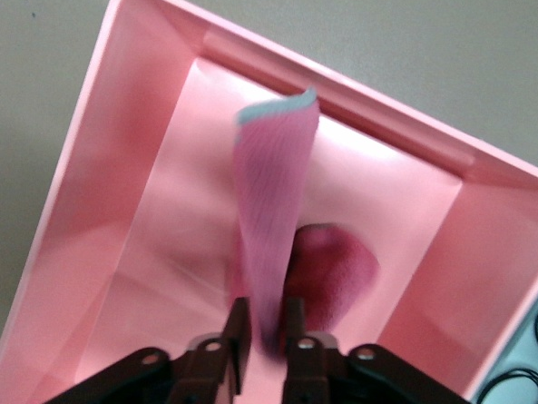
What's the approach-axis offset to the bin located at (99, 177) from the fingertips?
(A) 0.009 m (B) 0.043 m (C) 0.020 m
B
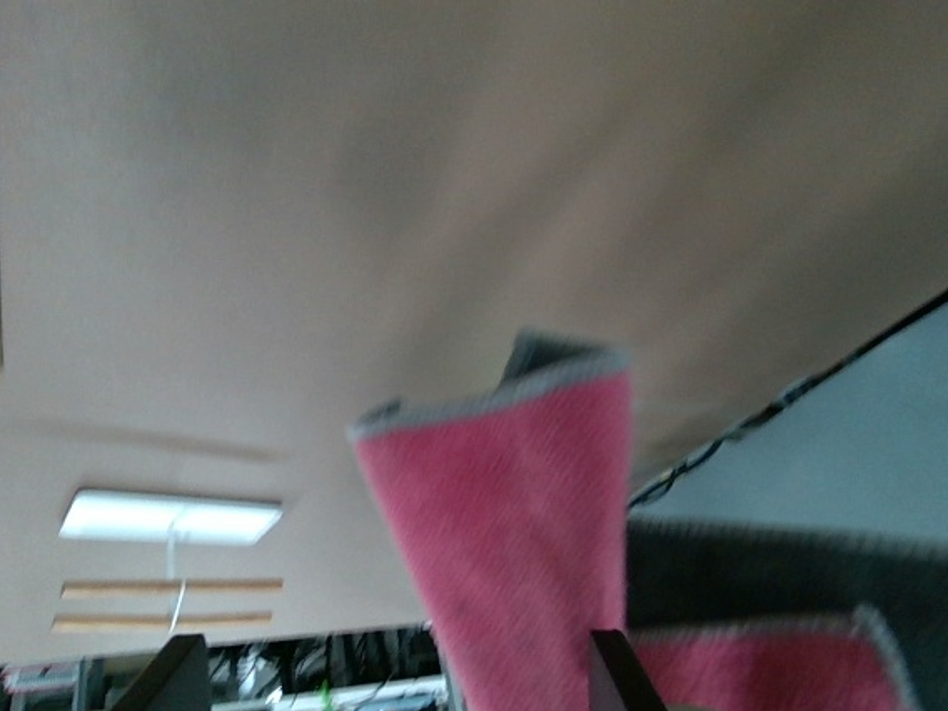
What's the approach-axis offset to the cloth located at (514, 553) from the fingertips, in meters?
0.006 m
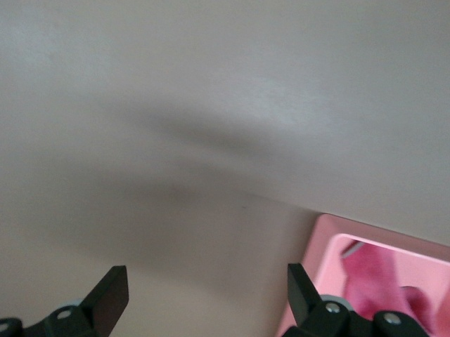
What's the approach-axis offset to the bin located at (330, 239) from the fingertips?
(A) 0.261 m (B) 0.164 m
B
